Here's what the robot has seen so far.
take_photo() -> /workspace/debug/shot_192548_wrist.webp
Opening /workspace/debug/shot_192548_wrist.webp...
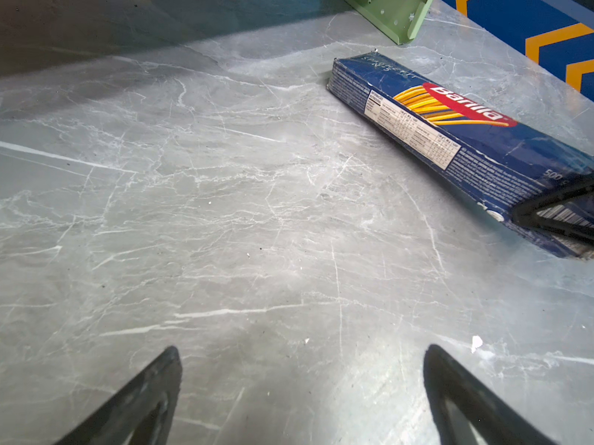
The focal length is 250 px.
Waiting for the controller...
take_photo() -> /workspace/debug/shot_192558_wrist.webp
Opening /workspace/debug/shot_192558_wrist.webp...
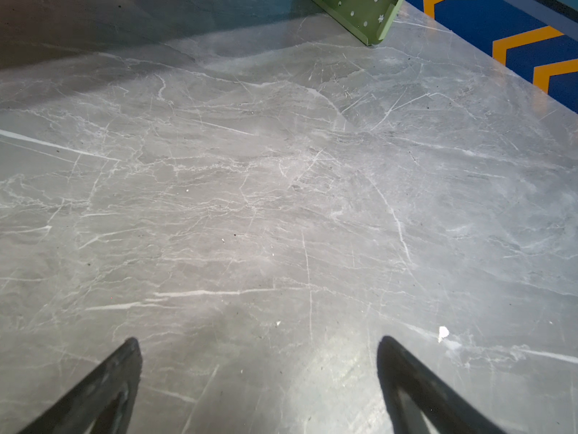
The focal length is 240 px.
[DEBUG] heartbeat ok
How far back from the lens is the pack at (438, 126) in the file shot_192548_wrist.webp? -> 21.4 cm
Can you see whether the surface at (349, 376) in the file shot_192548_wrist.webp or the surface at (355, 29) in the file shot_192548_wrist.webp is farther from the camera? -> the surface at (355, 29) in the file shot_192548_wrist.webp
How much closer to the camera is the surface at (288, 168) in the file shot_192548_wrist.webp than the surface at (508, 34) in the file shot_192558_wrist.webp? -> 26.2 cm
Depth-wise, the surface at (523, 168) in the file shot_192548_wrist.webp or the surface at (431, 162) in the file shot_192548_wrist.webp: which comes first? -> the surface at (523, 168) in the file shot_192548_wrist.webp
